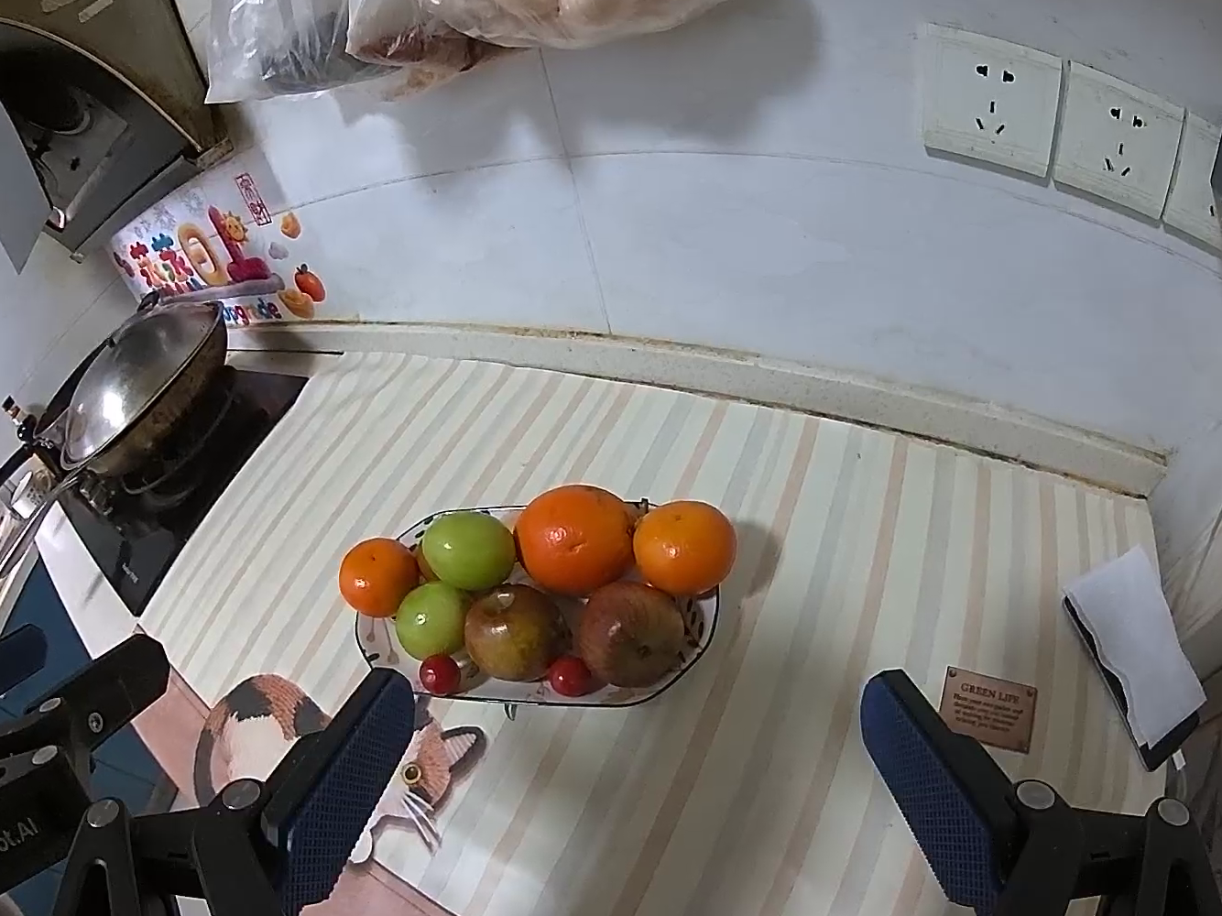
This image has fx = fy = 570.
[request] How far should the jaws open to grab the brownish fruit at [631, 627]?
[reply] Somewhere near 65 millimeters.
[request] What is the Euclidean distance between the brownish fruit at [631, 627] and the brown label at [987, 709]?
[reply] Around 250 millimeters.
